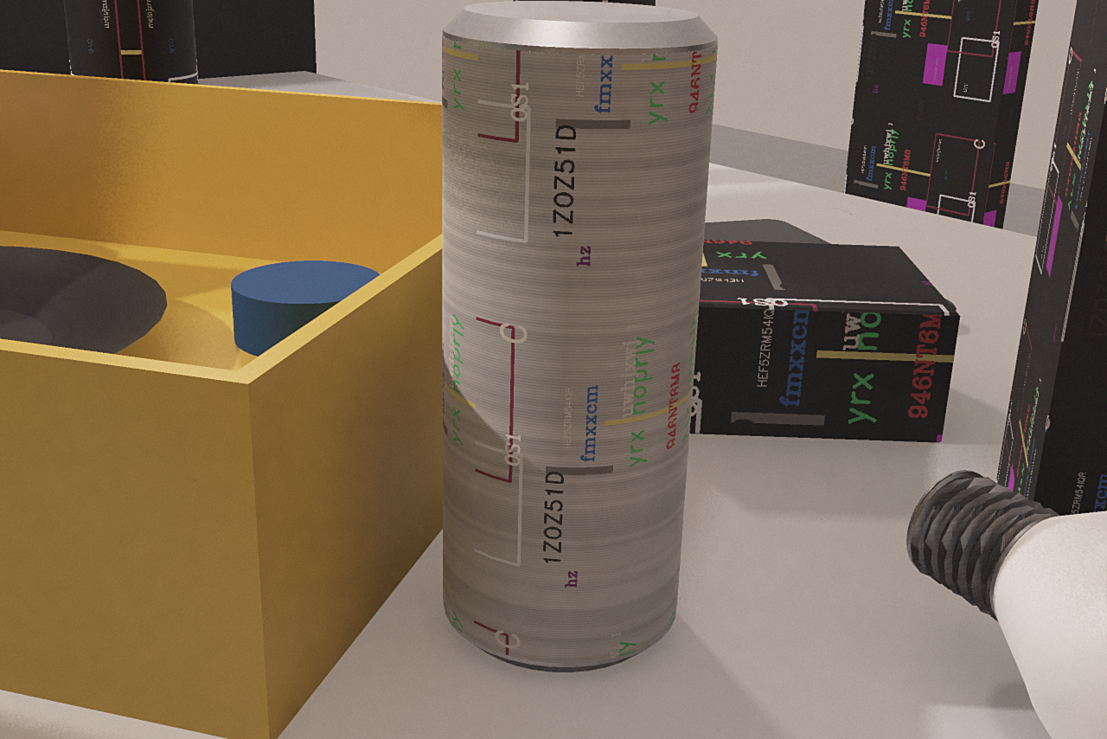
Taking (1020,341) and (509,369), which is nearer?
(509,369)

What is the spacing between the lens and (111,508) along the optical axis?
234mm

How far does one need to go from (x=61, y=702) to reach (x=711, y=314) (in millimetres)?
207

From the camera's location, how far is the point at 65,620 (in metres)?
0.247

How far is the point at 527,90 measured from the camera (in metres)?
0.224

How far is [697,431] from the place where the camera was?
15.36 inches

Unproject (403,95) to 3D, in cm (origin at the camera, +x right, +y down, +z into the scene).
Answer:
(-11.9, -21.8, 100.9)

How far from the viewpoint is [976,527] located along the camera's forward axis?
0.861 ft

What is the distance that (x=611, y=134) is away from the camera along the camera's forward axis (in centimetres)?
22.6

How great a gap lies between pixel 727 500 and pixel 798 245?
0.129m

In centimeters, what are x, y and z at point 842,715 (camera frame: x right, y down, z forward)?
(5.9, 7.0, 25.9)

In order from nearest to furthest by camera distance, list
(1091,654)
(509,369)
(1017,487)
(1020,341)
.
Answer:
(1091,654) → (509,369) → (1017,487) → (1020,341)

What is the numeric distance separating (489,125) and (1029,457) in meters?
0.158

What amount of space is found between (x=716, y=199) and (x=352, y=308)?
1.522ft

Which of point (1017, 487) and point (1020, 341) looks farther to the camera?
point (1020, 341)

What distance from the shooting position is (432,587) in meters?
0.301

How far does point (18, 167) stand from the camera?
0.566 metres
